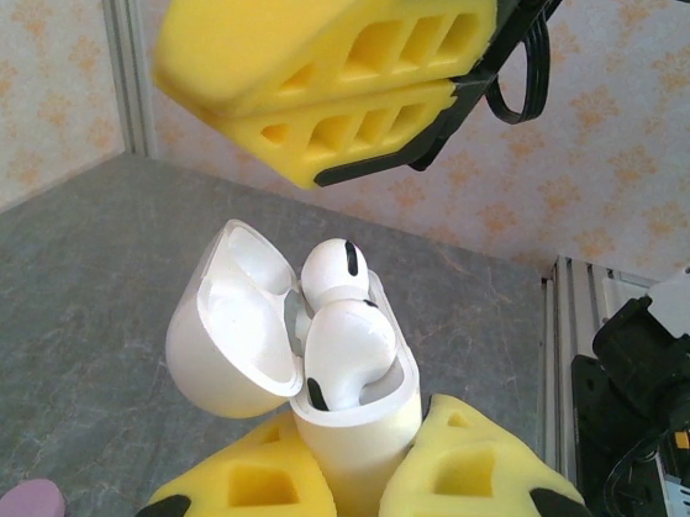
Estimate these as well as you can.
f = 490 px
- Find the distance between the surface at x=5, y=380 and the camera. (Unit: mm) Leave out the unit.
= 441
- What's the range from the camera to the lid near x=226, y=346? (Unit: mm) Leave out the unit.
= 67
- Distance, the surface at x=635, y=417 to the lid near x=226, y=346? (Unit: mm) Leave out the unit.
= 447
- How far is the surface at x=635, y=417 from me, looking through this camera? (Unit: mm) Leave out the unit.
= 407
